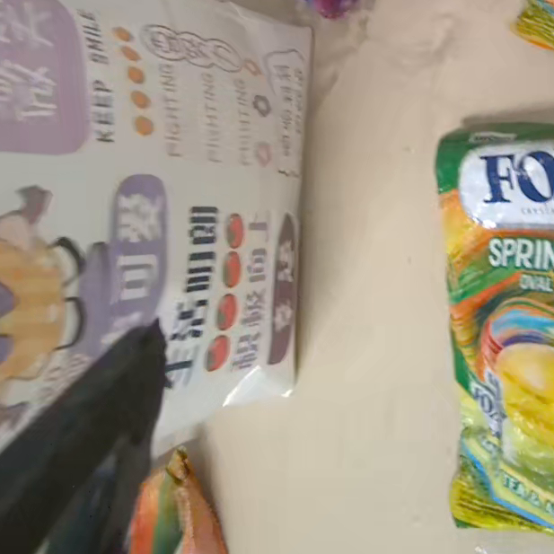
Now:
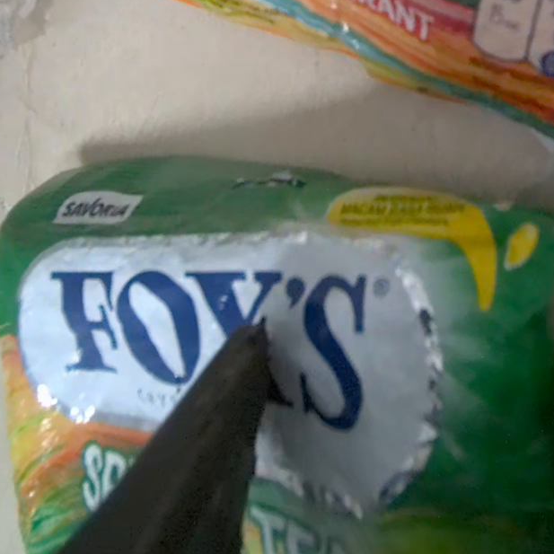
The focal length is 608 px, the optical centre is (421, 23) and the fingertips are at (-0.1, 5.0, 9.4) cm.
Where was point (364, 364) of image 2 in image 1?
out of view
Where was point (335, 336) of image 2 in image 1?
out of view
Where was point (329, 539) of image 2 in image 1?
out of view
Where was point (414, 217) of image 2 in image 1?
out of view
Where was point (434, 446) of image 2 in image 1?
out of view
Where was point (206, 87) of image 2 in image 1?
[540, 90]
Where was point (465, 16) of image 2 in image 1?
out of view
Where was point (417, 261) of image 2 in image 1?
out of view
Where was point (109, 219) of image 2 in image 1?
[502, 138]
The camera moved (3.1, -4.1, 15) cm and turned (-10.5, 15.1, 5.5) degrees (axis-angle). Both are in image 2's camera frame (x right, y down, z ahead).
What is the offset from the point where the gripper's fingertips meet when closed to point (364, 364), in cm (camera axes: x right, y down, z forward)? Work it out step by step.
Match in image 1: out of view, so can't triangulate
Depth ≈ 8.6 cm
Right of the camera ≈ -0.8 cm
Down from the camera ≈ 4.5 cm
Offset = (right, down, depth) − fingertips = (-0.8, 4.5, 8.6) − (-0.1, 5.0, 9.4) = (-0.7, -0.5, -0.8) cm
Between the fingers? yes
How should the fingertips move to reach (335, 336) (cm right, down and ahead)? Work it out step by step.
Match in image 1: out of view, so can't triangulate
Depth ≈ 8.9 cm
Right of the camera ≈ -1.3 cm
Down from the camera ≈ 4.3 cm
Offset = (right, down, depth) − fingertips = (-1.3, 4.3, 8.9) − (-0.1, 5.0, 9.4) = (-1.2, -0.7, -0.5) cm
Between the fingers? yes
